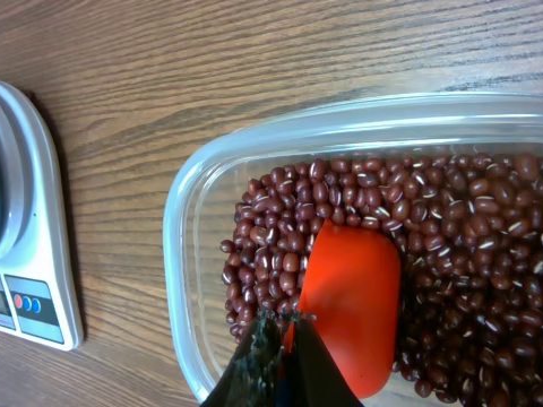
From the lens, the spot at <467, 294> is about 125 millimetres away.
The camera is separated from the spot at <503, 230> by 114 millimetres.
As the crow flies, the spot at <467, 294> to the spot at <119, 230> is 233 millimetres.
